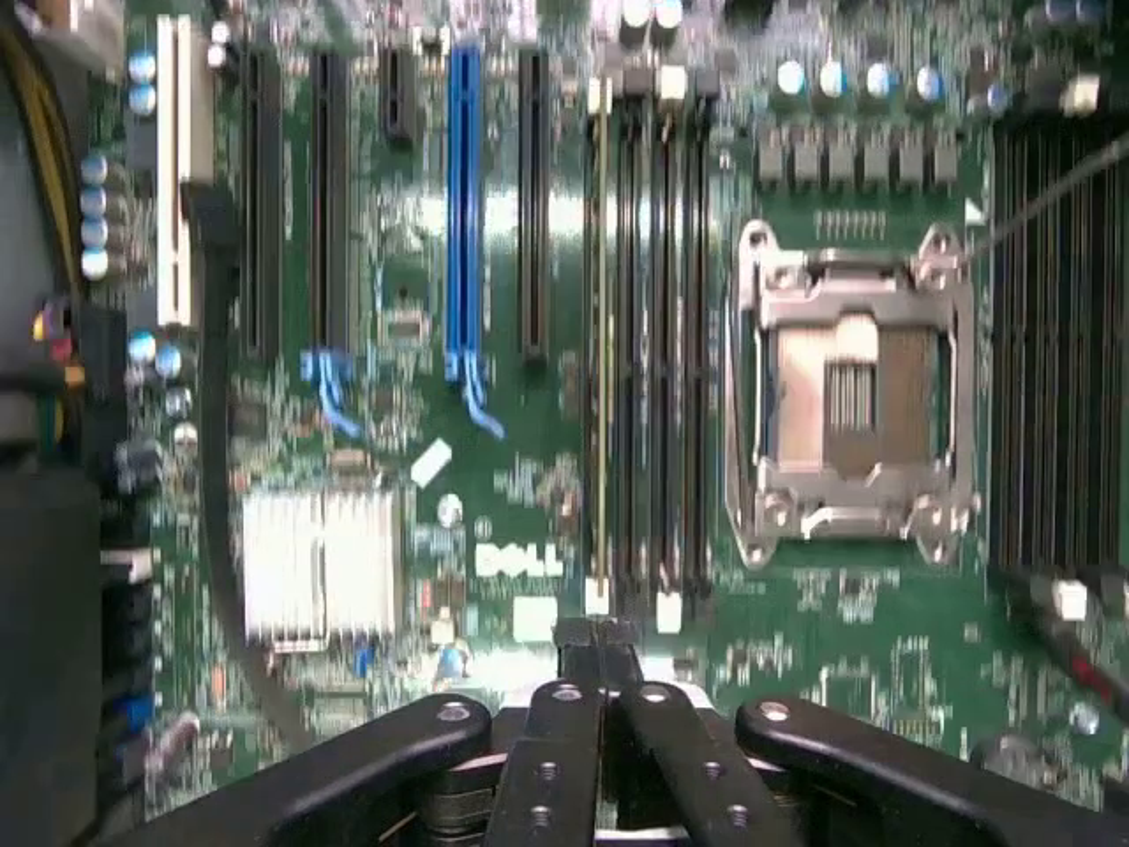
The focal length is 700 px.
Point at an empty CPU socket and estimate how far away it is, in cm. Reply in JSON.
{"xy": [854, 397], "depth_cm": 21.0}
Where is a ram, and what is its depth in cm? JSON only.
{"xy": [600, 334], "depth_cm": 20.9}
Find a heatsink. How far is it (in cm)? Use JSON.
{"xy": [316, 562], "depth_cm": 20.2}
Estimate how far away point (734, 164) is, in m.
0.210
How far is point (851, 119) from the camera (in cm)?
21.0
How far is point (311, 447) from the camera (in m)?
0.211
